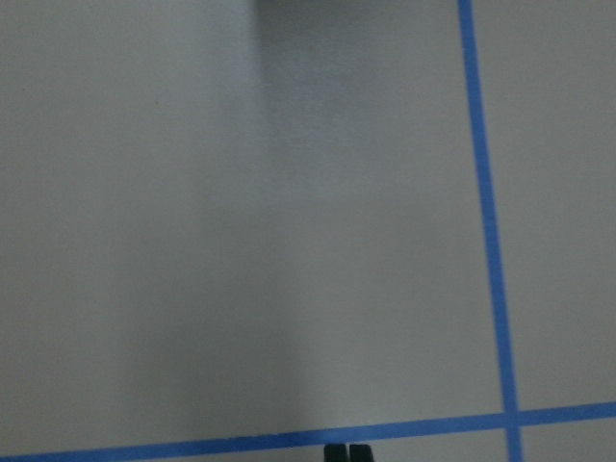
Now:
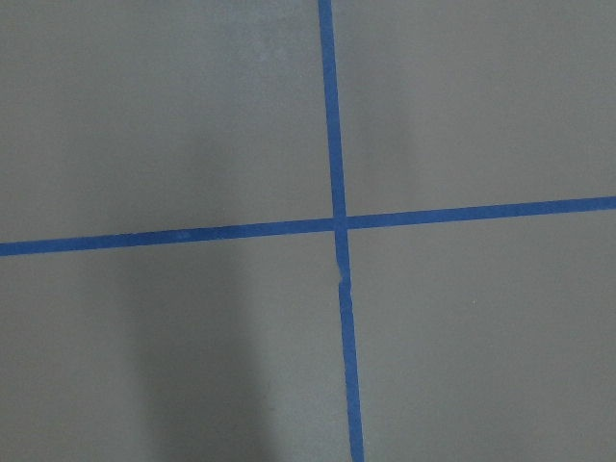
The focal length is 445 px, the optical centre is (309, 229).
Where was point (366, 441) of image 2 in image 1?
out of view
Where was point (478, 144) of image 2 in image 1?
out of view
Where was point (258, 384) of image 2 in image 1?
out of view
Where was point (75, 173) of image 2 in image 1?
[213, 378]
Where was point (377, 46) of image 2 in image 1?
[547, 225]
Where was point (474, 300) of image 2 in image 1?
out of view
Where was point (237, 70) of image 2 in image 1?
[390, 257]
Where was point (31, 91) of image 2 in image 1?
[166, 287]
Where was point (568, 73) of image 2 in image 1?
out of view
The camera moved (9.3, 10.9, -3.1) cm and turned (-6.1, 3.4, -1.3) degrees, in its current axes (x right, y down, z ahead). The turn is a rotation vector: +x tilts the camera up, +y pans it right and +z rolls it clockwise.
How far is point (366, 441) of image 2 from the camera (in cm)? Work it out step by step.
In image 1: out of view, so can't triangulate
Estimated depth ≈ 35.0 cm
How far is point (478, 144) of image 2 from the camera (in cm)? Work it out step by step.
In image 1: out of view, so can't triangulate
Estimated depth ≈ 34.9 cm
